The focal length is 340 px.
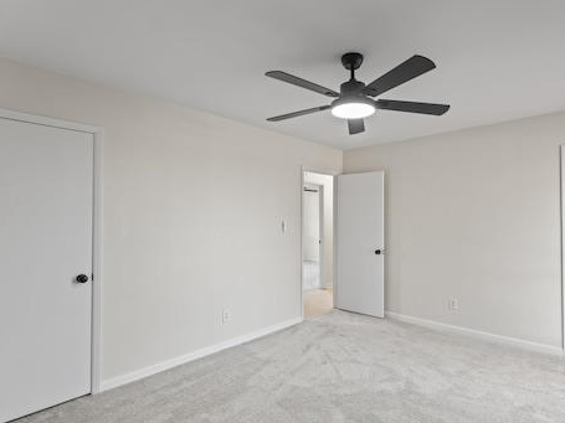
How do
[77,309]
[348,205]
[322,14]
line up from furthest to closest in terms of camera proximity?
[348,205] → [77,309] → [322,14]

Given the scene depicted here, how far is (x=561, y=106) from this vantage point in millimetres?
2927

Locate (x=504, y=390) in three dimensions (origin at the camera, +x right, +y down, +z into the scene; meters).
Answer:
(1.78, 1.43, 2.49)

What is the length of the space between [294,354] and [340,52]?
110 inches

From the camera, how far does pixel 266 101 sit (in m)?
3.13

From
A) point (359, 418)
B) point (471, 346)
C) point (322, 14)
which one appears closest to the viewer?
point (322, 14)

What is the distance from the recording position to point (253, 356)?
3.41 m

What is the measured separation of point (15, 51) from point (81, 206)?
3.59ft

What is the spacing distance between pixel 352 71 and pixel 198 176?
6.41 ft

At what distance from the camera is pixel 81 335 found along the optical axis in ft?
9.23

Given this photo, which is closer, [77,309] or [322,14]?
[322,14]

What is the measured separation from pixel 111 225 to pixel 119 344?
1.00 metres

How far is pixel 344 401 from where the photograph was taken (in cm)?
249

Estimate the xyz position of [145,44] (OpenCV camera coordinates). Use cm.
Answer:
(-83, -105, 223)

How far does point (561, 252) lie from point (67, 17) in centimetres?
432

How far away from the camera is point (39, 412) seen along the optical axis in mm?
2618

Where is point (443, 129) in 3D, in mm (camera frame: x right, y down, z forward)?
(1944, -982, 3830)

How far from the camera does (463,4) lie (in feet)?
5.24

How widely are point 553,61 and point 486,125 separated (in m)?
1.57

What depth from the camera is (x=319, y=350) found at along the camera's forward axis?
347 cm

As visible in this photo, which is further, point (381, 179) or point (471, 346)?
point (381, 179)

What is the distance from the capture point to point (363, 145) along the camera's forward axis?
4794 mm

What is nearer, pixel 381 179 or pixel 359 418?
pixel 359 418
